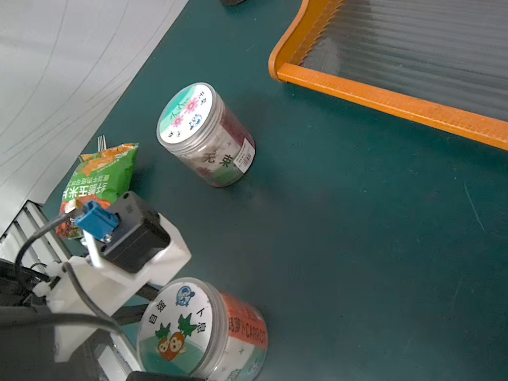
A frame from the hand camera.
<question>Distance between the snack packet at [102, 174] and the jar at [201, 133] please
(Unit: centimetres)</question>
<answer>22.8 centimeters.</answer>
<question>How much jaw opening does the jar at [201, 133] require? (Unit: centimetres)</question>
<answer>7.7 centimeters.</answer>
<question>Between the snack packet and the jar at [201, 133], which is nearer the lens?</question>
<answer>The jar.</answer>
